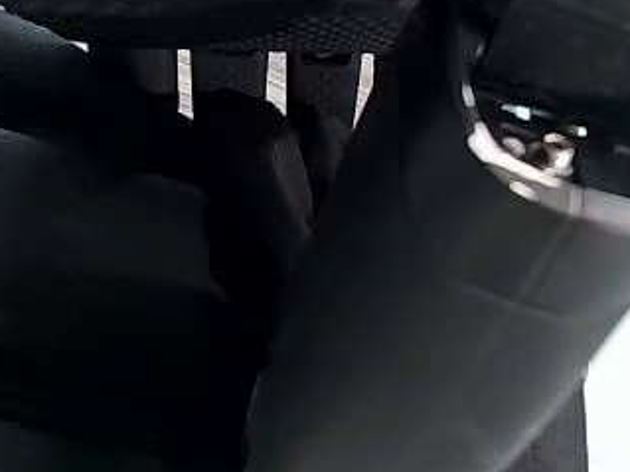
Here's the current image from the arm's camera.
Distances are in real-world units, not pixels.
- Distance (the spot at (540,386), the spot at (609,309)): 1.2 cm
- the spot at (609,309) depth from viewpoint: 6.2 cm
- the spot at (546,93) depth from viewpoint: 6.0 cm
- the spot at (467,374) distance from viewpoint: 6.8 cm
- Euclidean distance the spot at (546,93) to the spot at (348,42): 2.5 cm
- the spot at (401,368) camera distance: 7.0 cm
- the spot at (348,42) camera range: 7.2 cm
- the spot at (540,386) range from camera: 6.8 cm
